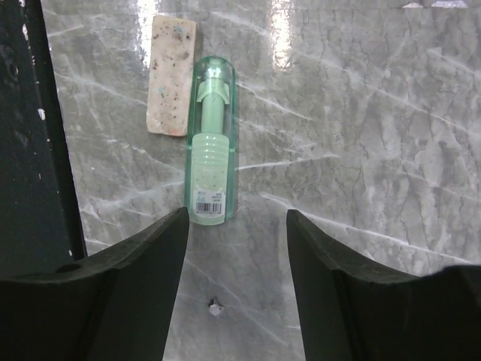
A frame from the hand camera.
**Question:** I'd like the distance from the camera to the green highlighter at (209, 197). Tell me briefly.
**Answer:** 15.4cm.

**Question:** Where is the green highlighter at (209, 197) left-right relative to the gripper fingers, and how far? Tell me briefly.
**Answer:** Looks like 1.4cm left.

